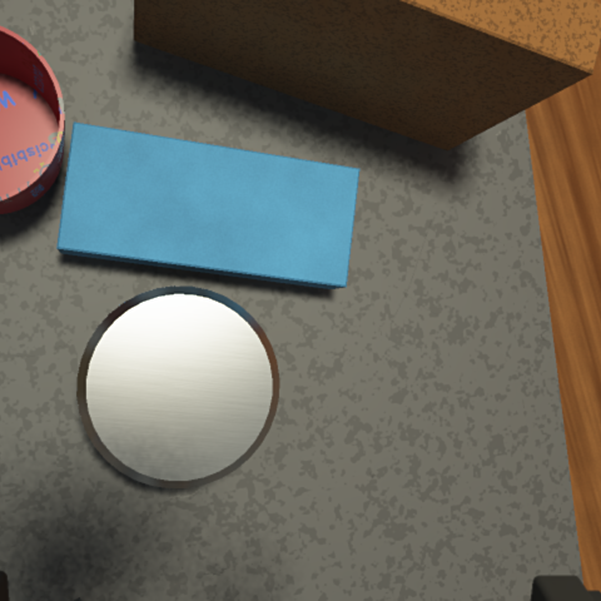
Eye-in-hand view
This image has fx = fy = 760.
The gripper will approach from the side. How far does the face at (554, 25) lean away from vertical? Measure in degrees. 90
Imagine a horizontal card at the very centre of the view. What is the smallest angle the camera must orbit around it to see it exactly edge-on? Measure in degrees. 77
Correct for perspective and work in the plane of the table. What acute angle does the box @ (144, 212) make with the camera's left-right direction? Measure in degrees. 7
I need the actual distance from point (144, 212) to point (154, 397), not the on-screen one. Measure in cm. 8
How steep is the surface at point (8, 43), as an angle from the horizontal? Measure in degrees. 86
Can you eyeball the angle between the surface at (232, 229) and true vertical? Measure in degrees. 90
